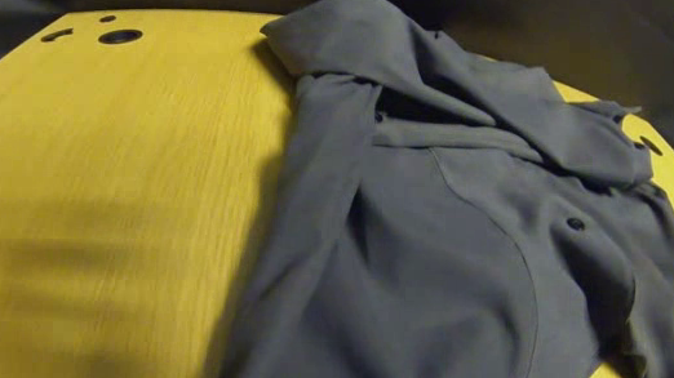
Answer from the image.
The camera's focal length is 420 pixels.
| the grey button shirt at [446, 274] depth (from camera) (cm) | 21.7 |
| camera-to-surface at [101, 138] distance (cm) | 26.6 |
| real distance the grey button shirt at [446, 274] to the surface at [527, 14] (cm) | 52.0 |
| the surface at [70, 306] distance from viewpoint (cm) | 15.9 |
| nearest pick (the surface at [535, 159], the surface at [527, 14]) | surface at [535, 159] |
